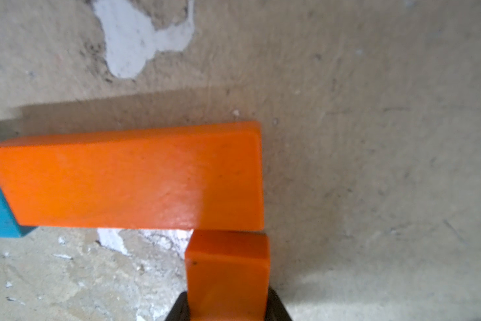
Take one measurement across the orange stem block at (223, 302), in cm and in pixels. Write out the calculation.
Physical span ≈ 2.9 cm
Edges: (187, 302), (266, 302)
Apparent span = 266 - 187 = 79 px
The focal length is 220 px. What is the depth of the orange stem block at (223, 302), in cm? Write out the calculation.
Depth = focal length × physical span / apparent span = 220 × 2.9 / 79 = 8.1 cm
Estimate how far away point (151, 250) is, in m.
0.096
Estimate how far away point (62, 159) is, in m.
0.067
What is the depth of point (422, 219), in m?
0.072
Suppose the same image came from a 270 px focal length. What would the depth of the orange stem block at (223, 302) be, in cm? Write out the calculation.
Depth = focal length × physical span / apparent span = 270 × 2.9 / 79 = 9.9 cm
